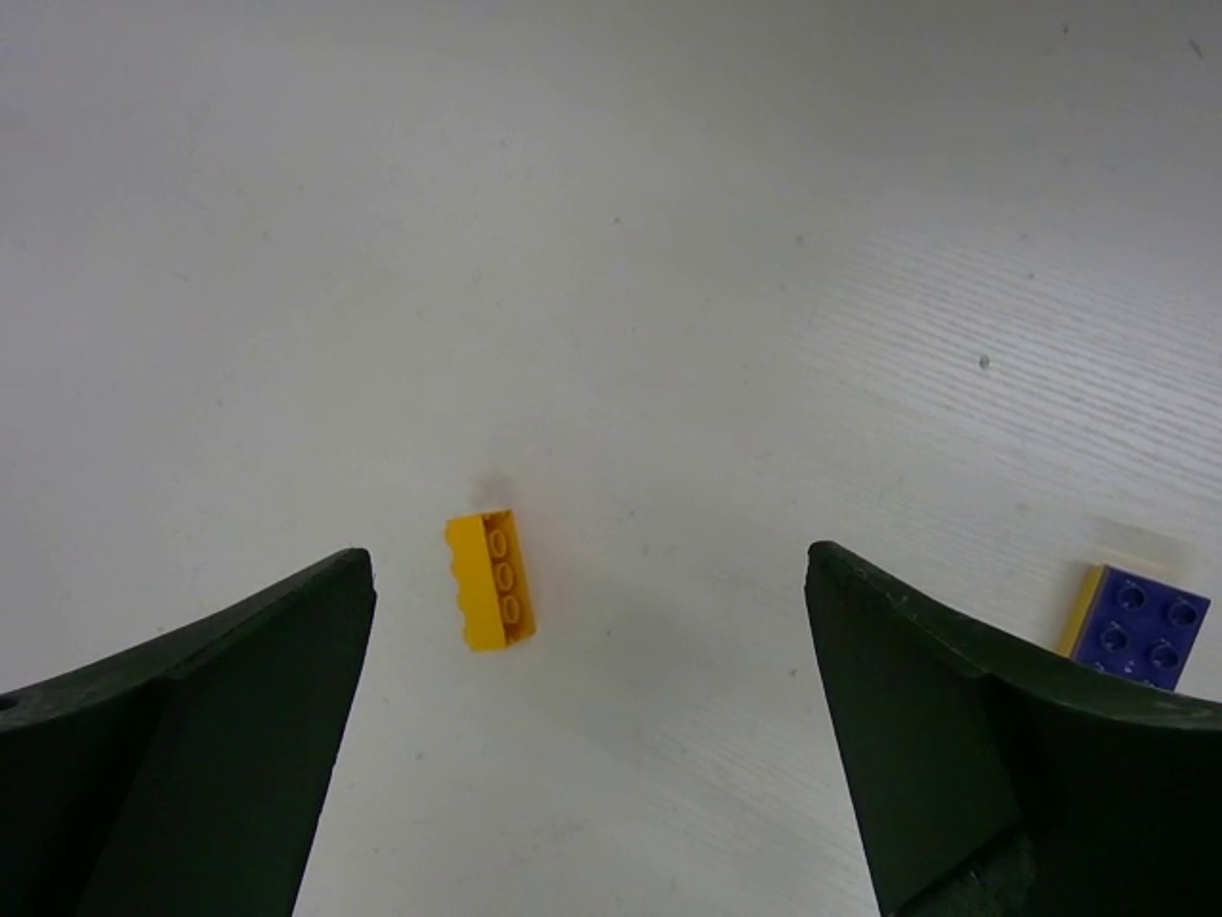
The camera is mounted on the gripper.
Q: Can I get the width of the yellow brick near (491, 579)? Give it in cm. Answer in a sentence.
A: The width of the yellow brick near (491, 579) is 3.5 cm.
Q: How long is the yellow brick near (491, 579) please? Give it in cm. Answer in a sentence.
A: The estimated length of the yellow brick near (491, 579) is 6.3 cm.
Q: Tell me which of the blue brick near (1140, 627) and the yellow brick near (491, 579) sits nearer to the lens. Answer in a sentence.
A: Looking at the blue brick near (1140, 627) and the yellow brick near (491, 579), the camera sits closer to the blue brick.
